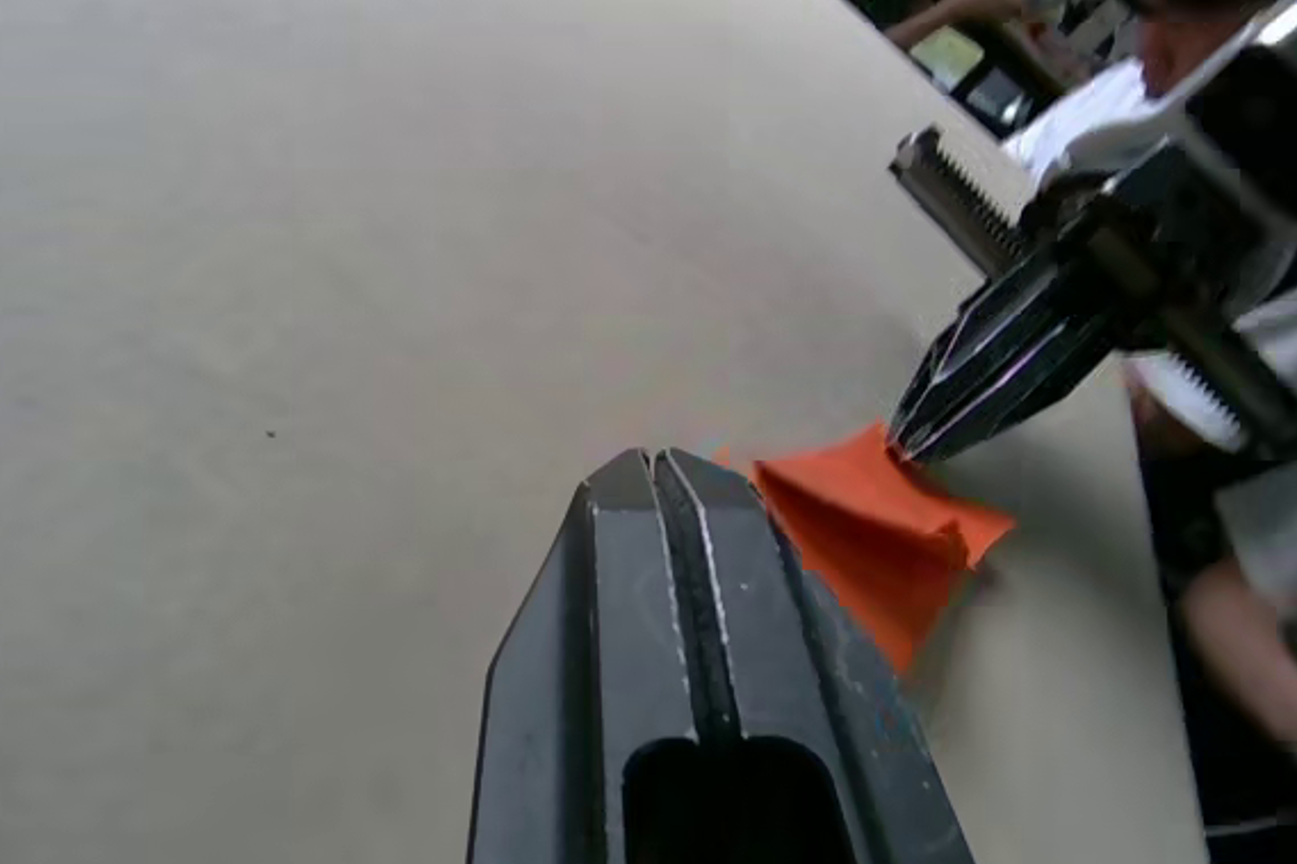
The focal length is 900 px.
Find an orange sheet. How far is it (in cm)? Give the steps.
Position in the image: (890, 543)
Edges: (773, 458), (952, 592)
Apparent size = √((952 − 773)² + (592 − 458)²) = 224 px
Physical size ≈ 4.4 cm
Distance from the camera = focal length × physical size / apparent size = 900 × 4.4 / 224 = 17.7 cm
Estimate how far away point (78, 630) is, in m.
0.09
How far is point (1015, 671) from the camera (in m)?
0.18
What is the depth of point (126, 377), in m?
0.11
